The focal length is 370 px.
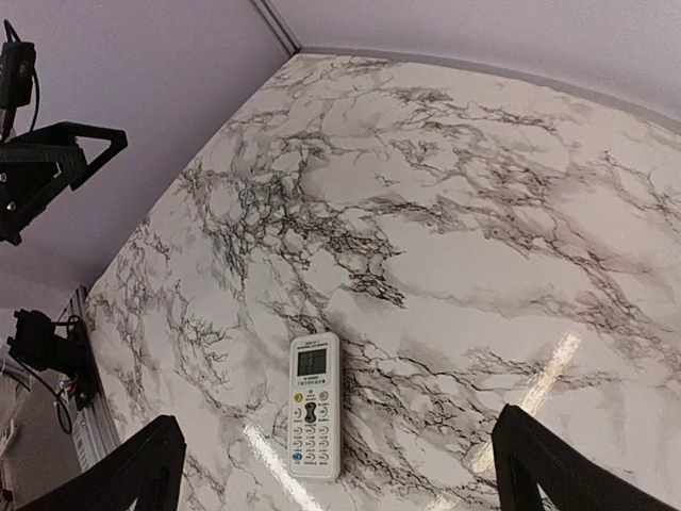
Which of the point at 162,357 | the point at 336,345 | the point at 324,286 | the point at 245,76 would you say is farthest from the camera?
the point at 245,76

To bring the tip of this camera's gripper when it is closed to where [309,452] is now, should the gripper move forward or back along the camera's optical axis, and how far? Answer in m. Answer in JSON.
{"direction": "forward", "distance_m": 0.179}

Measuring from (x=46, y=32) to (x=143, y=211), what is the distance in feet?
1.398

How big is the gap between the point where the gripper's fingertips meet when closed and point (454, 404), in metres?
0.205

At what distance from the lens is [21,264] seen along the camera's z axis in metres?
0.574

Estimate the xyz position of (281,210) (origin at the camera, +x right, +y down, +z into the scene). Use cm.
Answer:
(-6.6, -5.5, 46.9)

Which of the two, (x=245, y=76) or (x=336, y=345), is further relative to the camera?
(x=245, y=76)

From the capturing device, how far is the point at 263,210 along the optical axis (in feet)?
1.598

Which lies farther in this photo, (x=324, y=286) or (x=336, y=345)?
(x=324, y=286)

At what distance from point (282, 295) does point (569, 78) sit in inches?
17.39

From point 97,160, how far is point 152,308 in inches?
11.35

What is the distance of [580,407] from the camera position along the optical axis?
0.212 metres

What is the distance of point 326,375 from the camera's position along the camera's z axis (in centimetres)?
30.3

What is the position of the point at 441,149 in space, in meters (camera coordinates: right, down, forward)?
(0.124, -0.117, 0.395)

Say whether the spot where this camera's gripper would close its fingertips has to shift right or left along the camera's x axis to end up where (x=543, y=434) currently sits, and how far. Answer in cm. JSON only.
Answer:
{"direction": "right", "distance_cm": 5.0}

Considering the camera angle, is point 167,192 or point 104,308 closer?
point 104,308

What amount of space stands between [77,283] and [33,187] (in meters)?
0.607

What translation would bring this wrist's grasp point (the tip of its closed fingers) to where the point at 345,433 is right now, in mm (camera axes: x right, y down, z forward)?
(9, 104, 196)

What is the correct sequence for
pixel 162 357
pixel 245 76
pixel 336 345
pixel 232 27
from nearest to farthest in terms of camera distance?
pixel 336 345 → pixel 162 357 → pixel 232 27 → pixel 245 76

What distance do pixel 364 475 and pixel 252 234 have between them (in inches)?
12.66

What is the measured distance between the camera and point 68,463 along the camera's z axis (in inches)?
17.15

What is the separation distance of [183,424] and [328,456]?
0.205 metres

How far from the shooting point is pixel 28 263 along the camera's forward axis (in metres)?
0.584

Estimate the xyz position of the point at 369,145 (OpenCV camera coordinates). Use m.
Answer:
(0.048, -0.137, 0.453)

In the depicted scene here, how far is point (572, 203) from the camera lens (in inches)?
11.38

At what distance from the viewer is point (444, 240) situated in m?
0.339

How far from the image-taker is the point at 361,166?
17.39 inches
